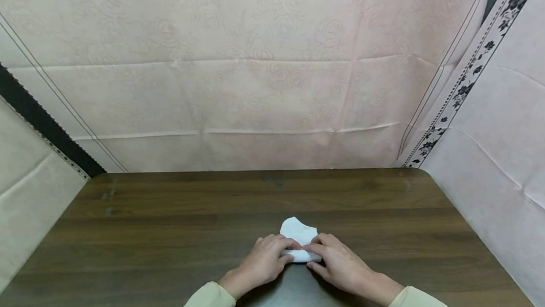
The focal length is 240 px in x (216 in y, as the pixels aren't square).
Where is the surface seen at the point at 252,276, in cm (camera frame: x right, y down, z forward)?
(-3.2, 22.0, 38.0)

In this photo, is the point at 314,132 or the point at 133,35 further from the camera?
the point at 314,132

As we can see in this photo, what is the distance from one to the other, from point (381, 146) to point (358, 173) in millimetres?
115

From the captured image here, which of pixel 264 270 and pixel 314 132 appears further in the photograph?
pixel 314 132

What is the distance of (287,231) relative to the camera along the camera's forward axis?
526 mm

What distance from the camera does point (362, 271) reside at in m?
0.396

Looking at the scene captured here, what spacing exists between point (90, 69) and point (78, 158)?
31.5 centimetres

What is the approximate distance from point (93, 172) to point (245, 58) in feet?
1.866

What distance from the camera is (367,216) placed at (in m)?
0.602

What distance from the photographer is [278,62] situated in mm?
486

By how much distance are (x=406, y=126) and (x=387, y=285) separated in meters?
0.462

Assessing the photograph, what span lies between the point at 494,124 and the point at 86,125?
3.022ft

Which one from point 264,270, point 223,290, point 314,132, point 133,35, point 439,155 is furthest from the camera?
point 439,155

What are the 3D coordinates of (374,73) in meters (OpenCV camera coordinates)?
(0.219, -0.191, 0.527)

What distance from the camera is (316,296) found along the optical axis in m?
0.447

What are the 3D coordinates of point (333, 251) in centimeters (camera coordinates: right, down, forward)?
(11.1, 19.5, 42.7)

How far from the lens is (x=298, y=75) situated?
50.1cm

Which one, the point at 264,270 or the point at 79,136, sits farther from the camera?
the point at 79,136

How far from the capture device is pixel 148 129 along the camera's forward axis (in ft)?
1.964

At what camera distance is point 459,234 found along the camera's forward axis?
55.7 centimetres

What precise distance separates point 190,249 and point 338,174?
461 millimetres

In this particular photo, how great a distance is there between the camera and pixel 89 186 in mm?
676

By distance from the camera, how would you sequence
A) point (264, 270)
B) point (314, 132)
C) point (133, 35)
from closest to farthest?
1. point (264, 270)
2. point (133, 35)
3. point (314, 132)
